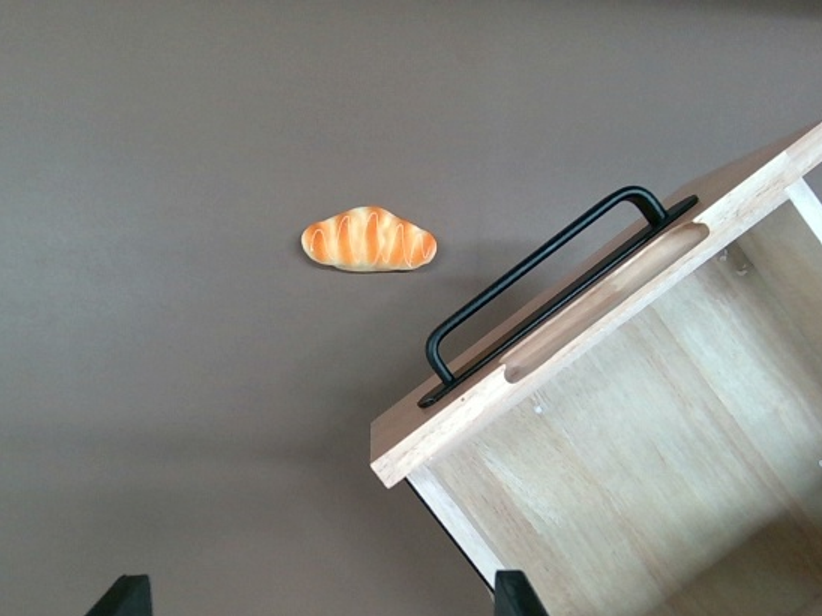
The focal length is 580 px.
Question: To keep a tool well away from the thin black U-shaped handle, on which side of the orange toy croissant should it wait, right or left in the image? Return JSON.
Answer: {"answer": "left"}

Question: Turn the picture upside down. Is the thin black U-shaped handle now to the left or right of the orange toy croissant? Return JSON.
Answer: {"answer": "left"}

Question: Leaving out the nearer of the thin black U-shaped handle and the orange toy croissant to the camera, is the orange toy croissant the one left? Return JSON.
Answer: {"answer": "yes"}

Question: If a function returns true when its first argument is nearer the camera, does `check(the thin black U-shaped handle, the orange toy croissant)` return true? Return JSON.
Answer: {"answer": "yes"}

